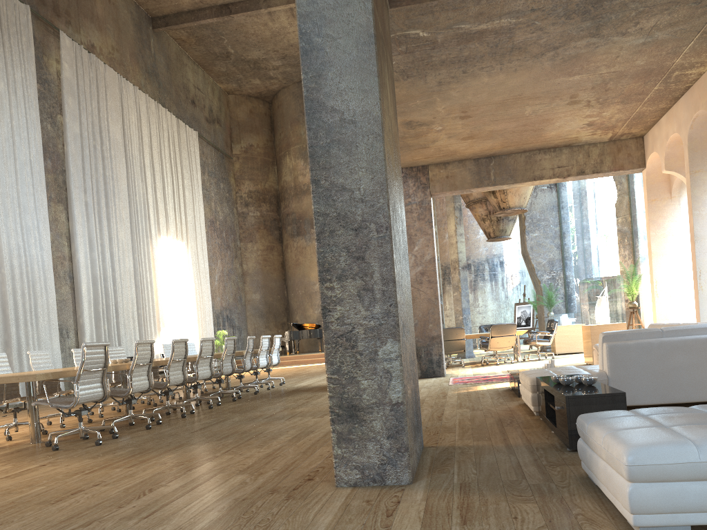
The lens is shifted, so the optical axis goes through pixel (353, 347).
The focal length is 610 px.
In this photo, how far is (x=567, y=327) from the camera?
14.9 meters

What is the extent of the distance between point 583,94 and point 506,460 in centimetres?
631

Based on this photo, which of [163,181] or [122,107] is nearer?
[122,107]

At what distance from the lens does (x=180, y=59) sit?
21.3m

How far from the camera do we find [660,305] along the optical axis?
10.4m

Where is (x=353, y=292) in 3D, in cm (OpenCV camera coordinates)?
(0, -31, 347)

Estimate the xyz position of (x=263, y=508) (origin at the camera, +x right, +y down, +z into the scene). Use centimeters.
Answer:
(-47, 85, 319)

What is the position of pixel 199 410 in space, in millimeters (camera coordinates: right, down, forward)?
(-2184, 900, 8627)

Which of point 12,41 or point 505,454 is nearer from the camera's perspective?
point 505,454

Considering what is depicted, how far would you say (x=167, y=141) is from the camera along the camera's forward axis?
1944 centimetres

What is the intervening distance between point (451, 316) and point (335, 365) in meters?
21.3

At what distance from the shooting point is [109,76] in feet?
53.7

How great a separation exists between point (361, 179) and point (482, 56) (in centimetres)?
424

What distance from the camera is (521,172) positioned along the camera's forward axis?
1067 cm

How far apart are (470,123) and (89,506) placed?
24.8 ft

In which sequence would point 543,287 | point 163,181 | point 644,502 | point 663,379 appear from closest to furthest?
point 644,502
point 663,379
point 543,287
point 163,181

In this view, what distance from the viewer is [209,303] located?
21.7m

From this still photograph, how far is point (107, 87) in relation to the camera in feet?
53.2

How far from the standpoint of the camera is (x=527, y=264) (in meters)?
17.9

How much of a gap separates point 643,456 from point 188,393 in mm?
8774

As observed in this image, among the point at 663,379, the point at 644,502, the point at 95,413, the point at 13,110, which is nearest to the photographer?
the point at 644,502

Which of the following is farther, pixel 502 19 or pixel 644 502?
pixel 502 19

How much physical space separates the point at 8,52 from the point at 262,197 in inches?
557
